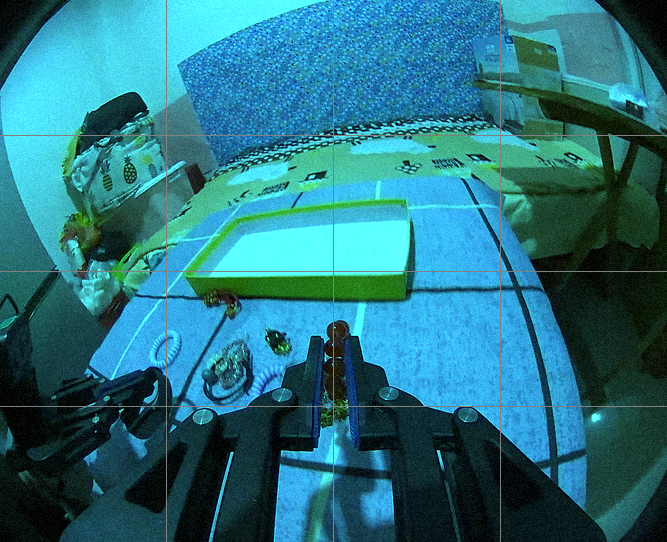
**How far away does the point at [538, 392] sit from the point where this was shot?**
129 mm

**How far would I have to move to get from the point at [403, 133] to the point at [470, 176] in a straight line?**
655 mm

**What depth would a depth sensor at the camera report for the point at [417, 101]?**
1098 mm

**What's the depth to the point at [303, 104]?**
1179 mm

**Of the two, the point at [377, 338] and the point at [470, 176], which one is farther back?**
the point at [470, 176]

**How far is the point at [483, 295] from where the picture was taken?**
209 mm

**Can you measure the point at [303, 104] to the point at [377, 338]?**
1424 mm

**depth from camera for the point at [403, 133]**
1050 mm

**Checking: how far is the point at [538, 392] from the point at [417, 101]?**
1466 mm

